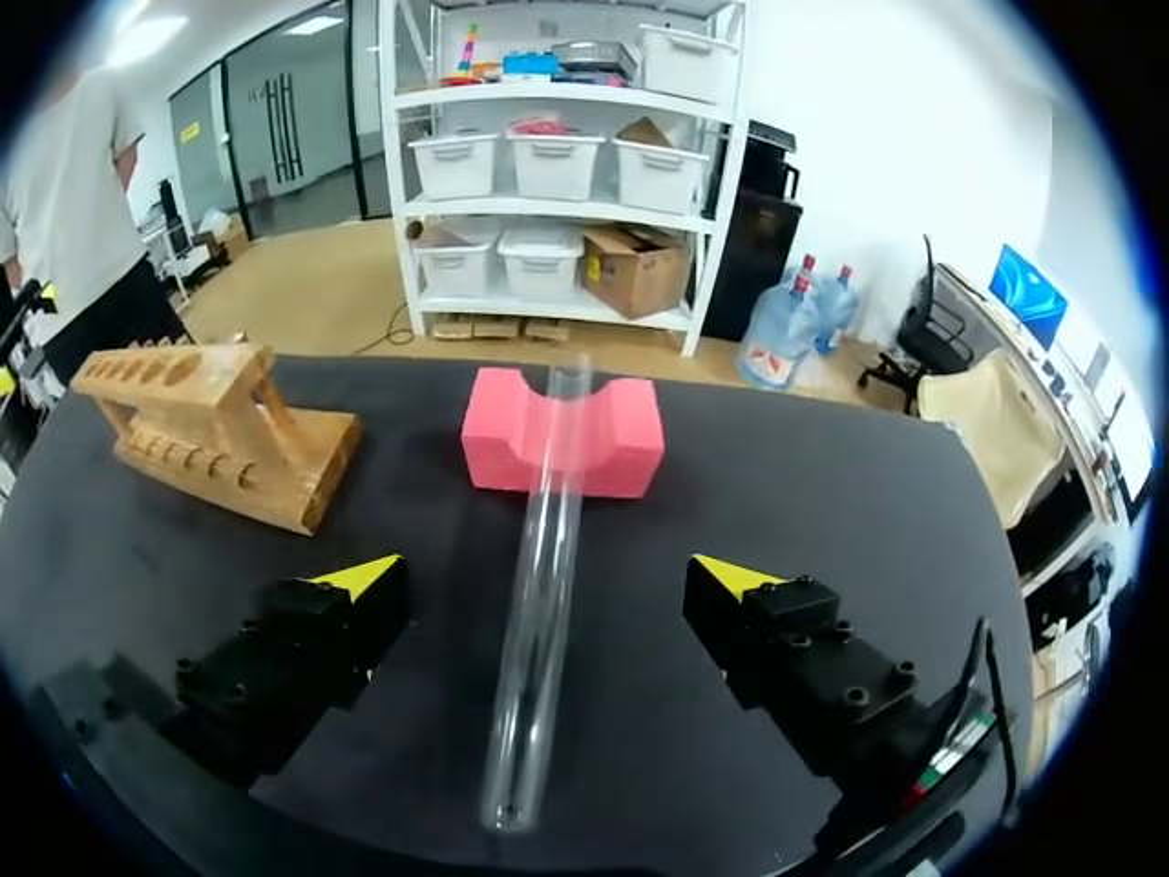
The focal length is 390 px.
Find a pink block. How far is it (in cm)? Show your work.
Position in the image: (612, 441)
Opposite edges: (463, 426), (663, 442)
Span in pixels = √((663 − 463)² + (442 − 426)²) = 201 px
Real span ≈ 8.2 cm
Distance from the camera = focal length × real span ÷ span in pixels = 390 × 8.2 ÷ 201 = 15.9 cm
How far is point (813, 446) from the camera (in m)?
0.208
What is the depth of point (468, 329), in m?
1.516
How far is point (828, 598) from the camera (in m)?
0.062
